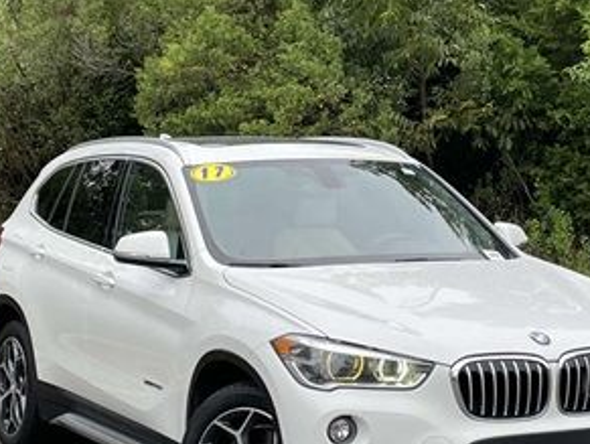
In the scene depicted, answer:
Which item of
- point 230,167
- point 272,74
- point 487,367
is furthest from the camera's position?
point 272,74

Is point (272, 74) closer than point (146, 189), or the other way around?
point (146, 189)

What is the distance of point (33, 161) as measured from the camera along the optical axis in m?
15.6

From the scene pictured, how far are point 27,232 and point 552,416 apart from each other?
12.5 ft

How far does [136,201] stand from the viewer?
23.4ft

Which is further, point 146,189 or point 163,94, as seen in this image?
point 163,94

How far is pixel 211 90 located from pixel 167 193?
6.69 meters

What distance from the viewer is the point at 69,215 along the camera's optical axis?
776cm

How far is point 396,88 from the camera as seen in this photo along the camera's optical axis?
13537mm

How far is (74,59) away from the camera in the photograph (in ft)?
47.7

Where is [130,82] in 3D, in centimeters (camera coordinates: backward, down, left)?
(-1515, -154, 181)

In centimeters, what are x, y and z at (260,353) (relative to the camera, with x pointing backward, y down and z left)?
(-555, 52, 14)

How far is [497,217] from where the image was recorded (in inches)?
586

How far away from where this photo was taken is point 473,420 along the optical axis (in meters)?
5.22

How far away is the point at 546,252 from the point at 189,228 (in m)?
8.34

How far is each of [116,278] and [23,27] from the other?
7950 millimetres

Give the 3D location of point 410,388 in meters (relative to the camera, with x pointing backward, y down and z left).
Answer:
(-5.22, 0.62, -0.43)

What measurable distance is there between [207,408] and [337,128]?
24.8 ft

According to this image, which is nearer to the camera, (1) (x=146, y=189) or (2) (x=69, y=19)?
(1) (x=146, y=189)

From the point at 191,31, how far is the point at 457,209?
659cm

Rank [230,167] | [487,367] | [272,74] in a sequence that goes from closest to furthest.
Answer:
[487,367], [230,167], [272,74]

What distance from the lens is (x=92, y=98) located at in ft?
49.8

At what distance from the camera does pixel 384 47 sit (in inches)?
535
